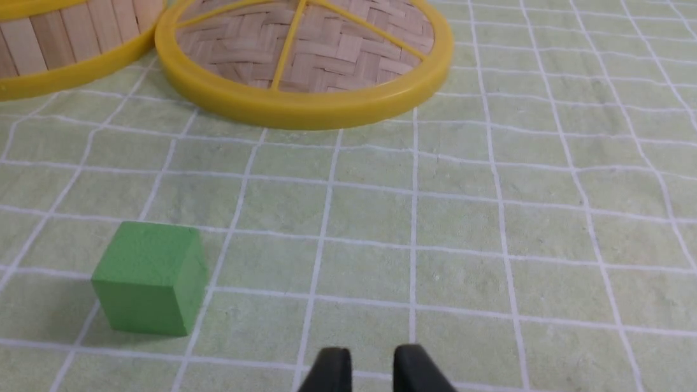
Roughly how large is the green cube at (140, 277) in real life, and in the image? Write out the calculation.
Real size ≈ 5.2 cm
Opposite edges: (93, 273), (207, 284)
Size in pixels = √((207 − 93)² + (284 − 273)²) = 115 px
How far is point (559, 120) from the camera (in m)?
0.395
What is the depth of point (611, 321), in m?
0.271
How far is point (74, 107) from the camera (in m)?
0.376
